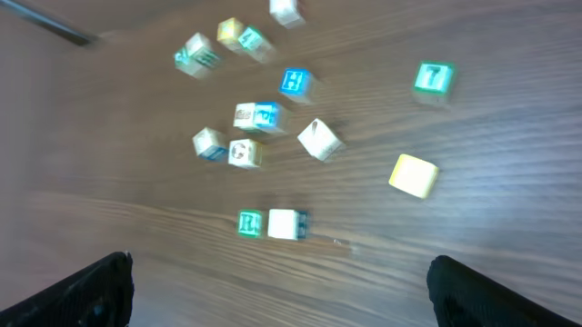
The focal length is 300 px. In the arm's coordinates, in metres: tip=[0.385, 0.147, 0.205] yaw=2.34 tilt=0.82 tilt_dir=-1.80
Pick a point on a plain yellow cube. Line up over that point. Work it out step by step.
Plain yellow cube: at (414, 174)
Going straight down, the gripper lands at: (403, 247)
Offset right in the picture ≈ 0.018 m
Offset up in the picture ≈ 0.062 m
Picture right, in the arm's axes = (cos(yaw), sin(yaw)) = (cos(2.34), sin(2.34)) = (-0.696, 0.718)
Picture up, in the arm's axes = (-sin(yaw), cos(yaw)) = (-0.718, -0.696)
Move = offset right × picture right + offset up × picture up = 0.018 × (-0.696, 0.718) + 0.062 × (-0.718, -0.696) = (-0.057, -0.030) m
Goal = tip + move = (0.385, 0.147) + (-0.057, -0.030) = (0.328, 0.117) m
Length of the move = √((-0.057)² + (-0.030)²) = 0.064 m
Lined up before moving (within 0.02 m)? 0.064 ≥ 0.02, so no
